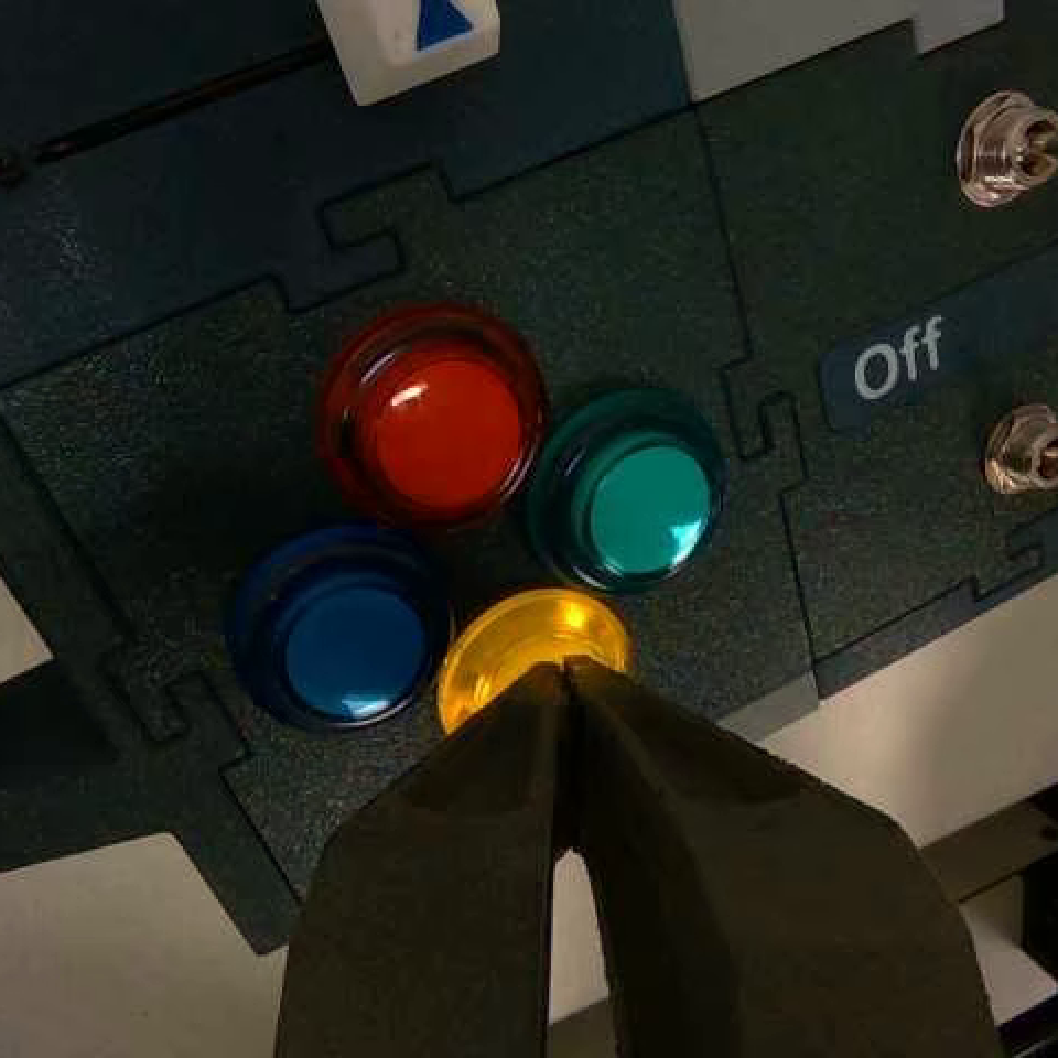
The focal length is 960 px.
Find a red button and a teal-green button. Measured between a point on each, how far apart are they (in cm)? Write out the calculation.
Red button: at (428, 426), depth ≈ 12.3 cm
Teal-green button: at (631, 494), depth ≈ 13.7 cm
Gap in the image plane ≈ 2.9 cm
Depth gap = 13.7 - 12.3 = 1.4 cm
Total distance = √(gap in the image plane² + depth gap²) = √(2.9² + 1.4²) = 3.2 cm
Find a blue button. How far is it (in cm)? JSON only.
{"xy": [342, 631], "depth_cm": 13.0}
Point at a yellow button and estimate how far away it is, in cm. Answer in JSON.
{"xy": [521, 642], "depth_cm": 14.4}
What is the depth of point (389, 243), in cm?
12.2
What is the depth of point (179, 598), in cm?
12.9
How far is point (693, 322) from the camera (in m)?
0.141
